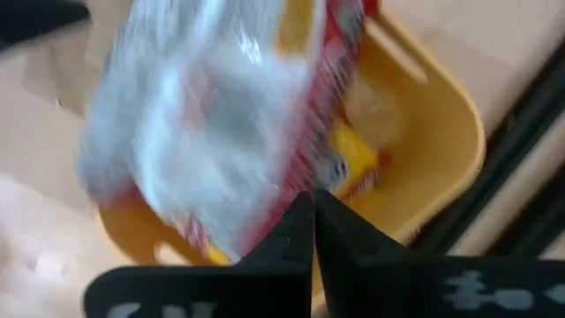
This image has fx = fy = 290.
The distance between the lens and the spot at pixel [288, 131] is 5.4 in.
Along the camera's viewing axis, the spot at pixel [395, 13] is 7.6 in out.
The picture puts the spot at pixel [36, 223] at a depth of 11.1 in.
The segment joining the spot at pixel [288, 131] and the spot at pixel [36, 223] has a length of 11.7 in.
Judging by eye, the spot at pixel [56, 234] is 11.1 in from the camera.
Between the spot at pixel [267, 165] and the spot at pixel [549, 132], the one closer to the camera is the spot at pixel [267, 165].
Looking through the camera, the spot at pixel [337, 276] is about 2.9 in away.
